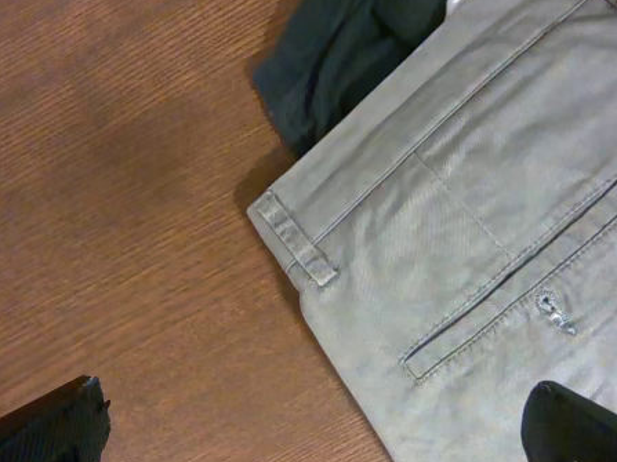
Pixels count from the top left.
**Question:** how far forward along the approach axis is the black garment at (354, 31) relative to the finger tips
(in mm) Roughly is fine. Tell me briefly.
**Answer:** It's 174 mm.

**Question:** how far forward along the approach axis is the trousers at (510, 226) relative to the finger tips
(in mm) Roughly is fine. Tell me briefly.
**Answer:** It's 115 mm.

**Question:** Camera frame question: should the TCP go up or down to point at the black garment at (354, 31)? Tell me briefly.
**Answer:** Nudge it up.

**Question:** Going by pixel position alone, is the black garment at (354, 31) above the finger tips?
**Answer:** Yes.

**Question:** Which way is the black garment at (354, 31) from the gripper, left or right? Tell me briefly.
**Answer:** Right, as far as I can tell.

